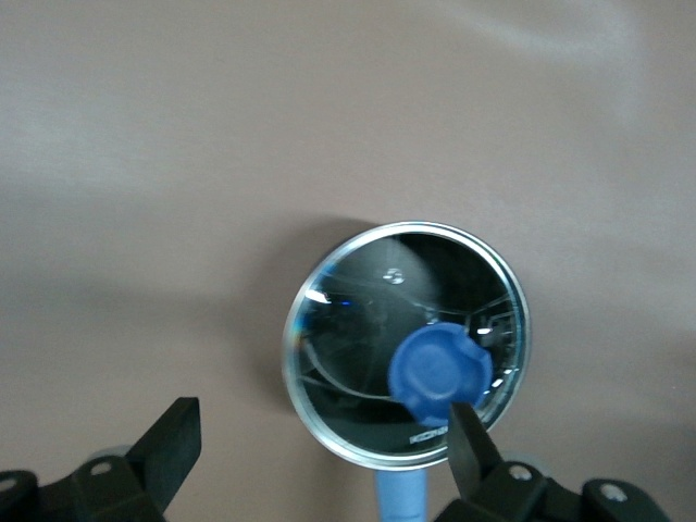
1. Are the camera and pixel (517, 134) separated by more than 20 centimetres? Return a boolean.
True
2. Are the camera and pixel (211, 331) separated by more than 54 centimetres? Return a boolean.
False
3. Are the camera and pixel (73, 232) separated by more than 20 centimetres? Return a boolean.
True
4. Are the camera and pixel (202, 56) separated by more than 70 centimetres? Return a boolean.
False
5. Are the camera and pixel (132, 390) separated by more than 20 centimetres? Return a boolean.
True
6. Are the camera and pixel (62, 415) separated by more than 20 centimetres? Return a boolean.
True
